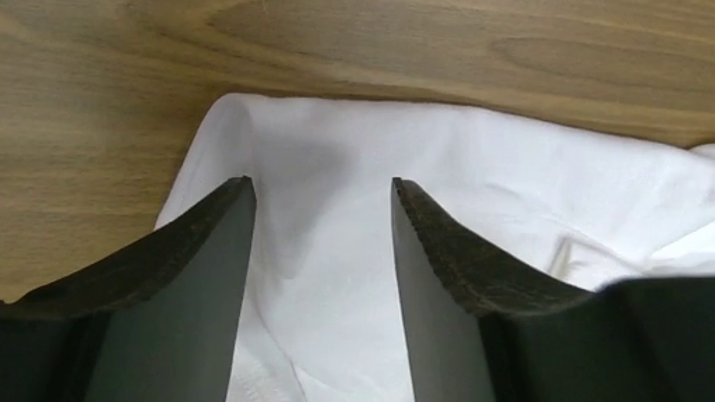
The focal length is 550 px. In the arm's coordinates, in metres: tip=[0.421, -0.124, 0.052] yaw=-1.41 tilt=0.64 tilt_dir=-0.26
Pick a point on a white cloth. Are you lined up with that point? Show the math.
White cloth: pixel (595, 208)
Going straight down, the gripper lands at: (296, 149)
Gap right in the picture ≈ 0.127 m
Gap up in the picture ≈ -0.042 m
Picture right, in the arm's axes = (cos(yaw), sin(yaw)) = (cos(-1.41), sin(-1.41)) = (0.160, -0.987)
Picture up, in the arm's axes = (-sin(yaw), cos(yaw)) = (0.987, 0.160)
Move = gap right * picture right + gap up * picture up = 0.127 * (0.160, -0.987) + (-0.042) * (0.987, 0.160) = (-0.021, -0.132) m
Target = tip + move = (0.421, -0.124) + (-0.021, -0.132) = (0.400, -0.256) m
Length of the move = sqrt((-0.021)^2 + (-0.132)^2) = 0.134 m
Lined up (within 0.02 m)? 0.134 >= 0.02, so no
